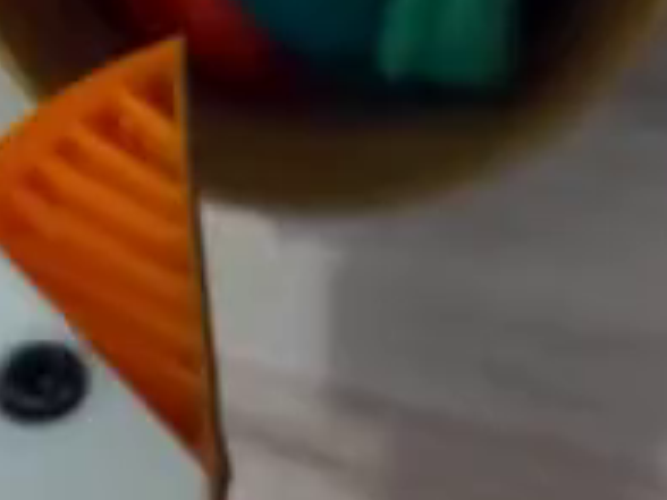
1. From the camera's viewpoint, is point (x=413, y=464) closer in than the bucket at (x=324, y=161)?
no
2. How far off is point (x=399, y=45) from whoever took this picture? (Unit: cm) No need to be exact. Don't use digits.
twenty-six centimetres
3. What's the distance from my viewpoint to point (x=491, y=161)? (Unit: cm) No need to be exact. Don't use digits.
twenty-four centimetres
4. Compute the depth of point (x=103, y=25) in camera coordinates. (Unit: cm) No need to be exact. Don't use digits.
twenty-seven centimetres
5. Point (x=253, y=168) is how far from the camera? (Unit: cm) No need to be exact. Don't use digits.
twenty-five centimetres
